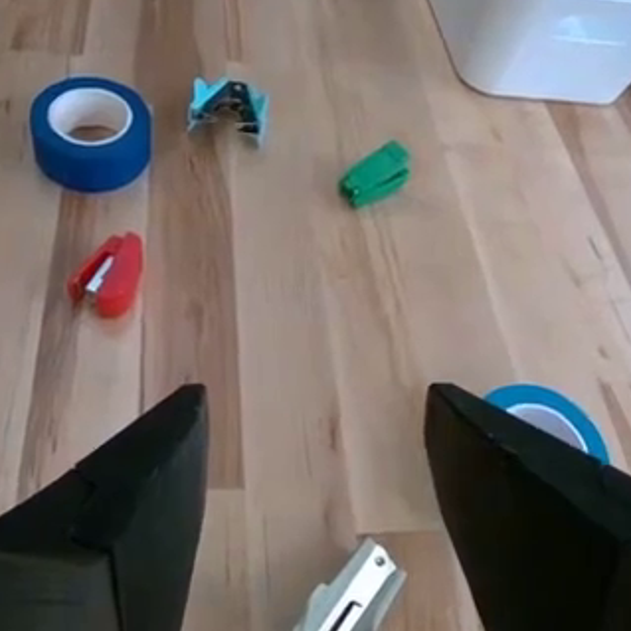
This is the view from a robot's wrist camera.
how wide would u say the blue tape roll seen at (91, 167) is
about 5.9 cm

